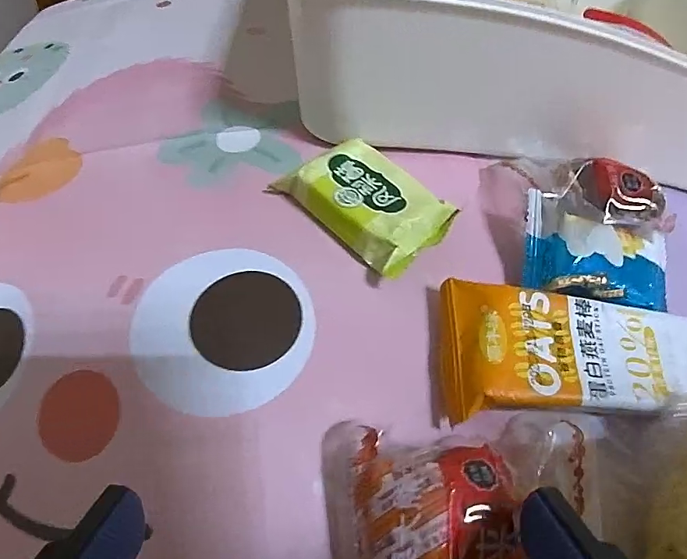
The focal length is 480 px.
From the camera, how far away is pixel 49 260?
182 millimetres

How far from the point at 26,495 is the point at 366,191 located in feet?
0.556

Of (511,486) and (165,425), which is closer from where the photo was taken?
(511,486)

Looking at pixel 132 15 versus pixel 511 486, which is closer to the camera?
pixel 511 486

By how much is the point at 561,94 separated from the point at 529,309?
107 mm

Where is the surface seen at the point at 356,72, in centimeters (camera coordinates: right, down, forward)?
(0.6, -8.5, 18.4)

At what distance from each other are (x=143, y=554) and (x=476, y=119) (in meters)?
0.217

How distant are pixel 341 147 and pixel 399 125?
1.24 inches

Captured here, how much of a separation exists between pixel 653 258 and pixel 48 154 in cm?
30.1

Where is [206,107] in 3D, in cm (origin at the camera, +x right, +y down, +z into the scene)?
(-7.3, -9.7, 24.5)

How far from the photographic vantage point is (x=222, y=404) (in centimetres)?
15.0

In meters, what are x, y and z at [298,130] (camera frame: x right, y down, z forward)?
(-0.022, -0.075, 0.233)

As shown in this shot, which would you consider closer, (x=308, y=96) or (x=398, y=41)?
(x=398, y=41)

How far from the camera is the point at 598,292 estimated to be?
0.162 metres

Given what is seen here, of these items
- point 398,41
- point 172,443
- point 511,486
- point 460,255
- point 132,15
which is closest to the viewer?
point 511,486

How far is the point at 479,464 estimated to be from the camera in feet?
0.382

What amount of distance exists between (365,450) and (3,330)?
0.153m

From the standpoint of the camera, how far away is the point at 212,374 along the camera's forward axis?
0.512 feet

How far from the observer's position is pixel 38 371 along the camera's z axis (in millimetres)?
152

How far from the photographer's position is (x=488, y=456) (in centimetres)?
12.1

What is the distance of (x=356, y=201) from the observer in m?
0.184

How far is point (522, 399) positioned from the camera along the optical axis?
0.139m

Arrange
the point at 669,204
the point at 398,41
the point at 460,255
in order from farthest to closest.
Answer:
the point at 669,204, the point at 460,255, the point at 398,41
